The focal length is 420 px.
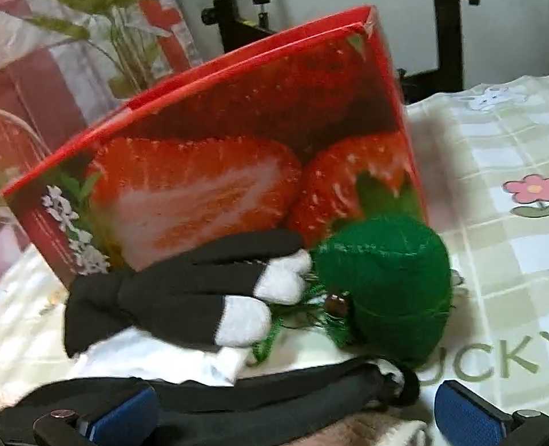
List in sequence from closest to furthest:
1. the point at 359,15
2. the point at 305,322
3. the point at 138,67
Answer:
the point at 305,322 < the point at 359,15 < the point at 138,67

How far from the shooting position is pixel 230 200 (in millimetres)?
260

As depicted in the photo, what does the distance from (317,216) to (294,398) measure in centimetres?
13.9

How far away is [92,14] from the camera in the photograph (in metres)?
0.821

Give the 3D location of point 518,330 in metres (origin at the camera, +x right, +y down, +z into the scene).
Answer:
(0.103, 0.043, 0.155)

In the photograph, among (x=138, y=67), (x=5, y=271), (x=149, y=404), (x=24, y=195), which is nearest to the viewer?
(x=149, y=404)

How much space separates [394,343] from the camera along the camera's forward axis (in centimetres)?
16.3

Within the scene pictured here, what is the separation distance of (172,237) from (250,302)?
109 mm

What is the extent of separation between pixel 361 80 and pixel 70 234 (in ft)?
0.791

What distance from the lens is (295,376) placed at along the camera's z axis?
0.132 meters

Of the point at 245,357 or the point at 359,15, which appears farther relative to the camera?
the point at 359,15

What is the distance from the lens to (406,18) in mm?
1125

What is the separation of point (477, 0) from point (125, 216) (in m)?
0.883

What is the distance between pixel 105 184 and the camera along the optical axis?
27.5 centimetres

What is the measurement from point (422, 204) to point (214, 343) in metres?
0.139

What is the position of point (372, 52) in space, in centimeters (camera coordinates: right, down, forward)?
(4.7, -8.5, 19.6)

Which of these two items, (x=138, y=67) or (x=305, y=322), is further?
(x=138, y=67)

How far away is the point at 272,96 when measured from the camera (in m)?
0.219

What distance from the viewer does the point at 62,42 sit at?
2.512 ft

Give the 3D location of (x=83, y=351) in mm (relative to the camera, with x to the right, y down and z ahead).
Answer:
(-139, 88, 276)

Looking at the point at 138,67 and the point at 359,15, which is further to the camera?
the point at 138,67

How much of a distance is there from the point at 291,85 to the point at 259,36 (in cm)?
98.1

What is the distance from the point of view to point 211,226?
10.77 inches
